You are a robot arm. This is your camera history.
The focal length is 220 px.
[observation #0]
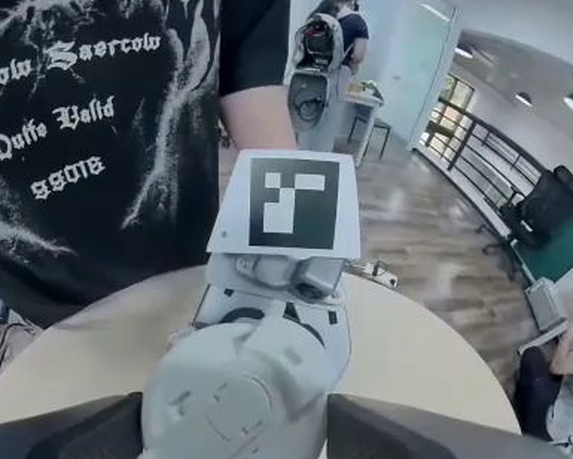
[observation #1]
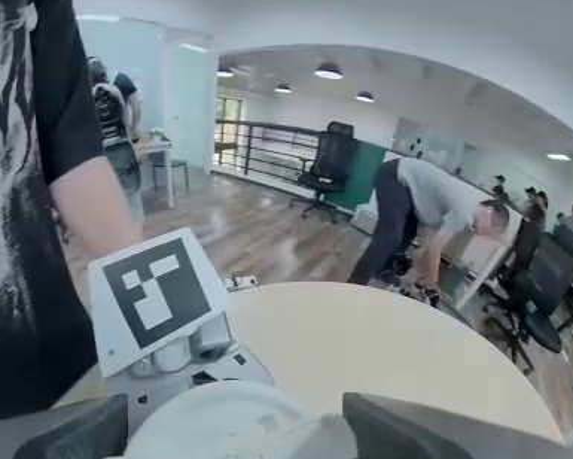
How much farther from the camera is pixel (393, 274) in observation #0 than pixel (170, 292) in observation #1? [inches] 56.4 in.
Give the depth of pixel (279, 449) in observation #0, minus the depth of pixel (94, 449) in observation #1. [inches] 1.1 in.
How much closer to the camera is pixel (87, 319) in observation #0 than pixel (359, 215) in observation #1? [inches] 106.8 in.
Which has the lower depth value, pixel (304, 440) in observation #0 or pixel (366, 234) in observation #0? Pixel (304, 440) in observation #0.
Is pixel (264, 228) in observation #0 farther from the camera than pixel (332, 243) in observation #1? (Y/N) N.
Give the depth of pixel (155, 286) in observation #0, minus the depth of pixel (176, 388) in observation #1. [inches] 7.3 in.
